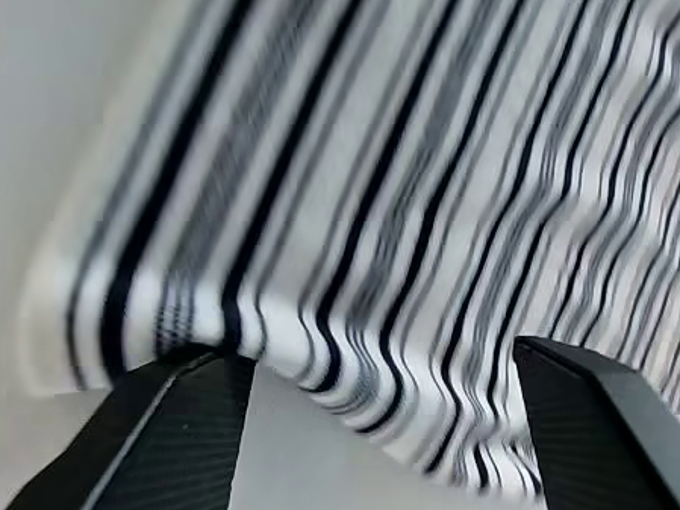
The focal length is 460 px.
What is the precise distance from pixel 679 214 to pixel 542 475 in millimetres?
137

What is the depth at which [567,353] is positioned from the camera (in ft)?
0.245

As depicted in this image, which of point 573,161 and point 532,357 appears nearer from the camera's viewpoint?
point 532,357

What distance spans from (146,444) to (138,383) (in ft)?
0.036

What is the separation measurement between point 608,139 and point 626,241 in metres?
0.033

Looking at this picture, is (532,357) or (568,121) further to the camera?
(568,121)

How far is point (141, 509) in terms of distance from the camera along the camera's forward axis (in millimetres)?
59

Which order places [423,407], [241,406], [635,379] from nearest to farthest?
1. [635,379]
2. [241,406]
3. [423,407]

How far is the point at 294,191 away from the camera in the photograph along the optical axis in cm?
9.3

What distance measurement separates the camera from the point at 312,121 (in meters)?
0.095

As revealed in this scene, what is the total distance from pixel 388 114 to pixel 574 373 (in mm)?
65

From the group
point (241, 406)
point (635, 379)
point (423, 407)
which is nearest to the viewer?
point (635, 379)

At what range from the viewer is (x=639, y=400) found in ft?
0.192

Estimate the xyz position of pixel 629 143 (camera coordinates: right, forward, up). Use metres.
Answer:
(0.094, 0.148, 0.037)

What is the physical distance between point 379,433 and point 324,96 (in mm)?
78

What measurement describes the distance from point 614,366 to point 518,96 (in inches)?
3.21

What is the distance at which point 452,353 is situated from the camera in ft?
0.385

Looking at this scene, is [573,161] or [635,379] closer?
[635,379]

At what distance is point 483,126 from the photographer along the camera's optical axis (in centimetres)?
11.8

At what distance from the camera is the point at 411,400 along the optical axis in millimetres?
112

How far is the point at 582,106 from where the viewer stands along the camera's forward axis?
13.6 cm

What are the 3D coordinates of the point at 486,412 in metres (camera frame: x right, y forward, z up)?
(0.041, 0.121, -0.044)

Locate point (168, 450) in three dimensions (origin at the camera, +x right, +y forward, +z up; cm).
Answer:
(-2.4, 6.4, -2.8)
